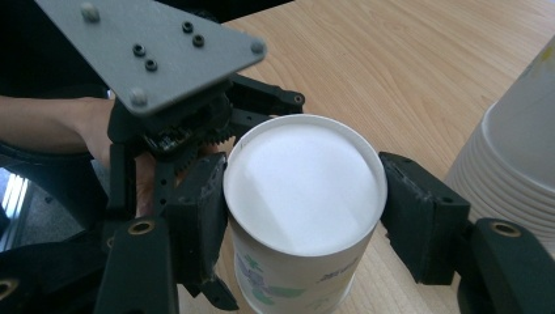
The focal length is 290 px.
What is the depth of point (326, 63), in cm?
36.4
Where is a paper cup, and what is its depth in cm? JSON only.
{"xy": [305, 186], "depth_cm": 9.1}
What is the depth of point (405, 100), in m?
0.31
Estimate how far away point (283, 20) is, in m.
0.45
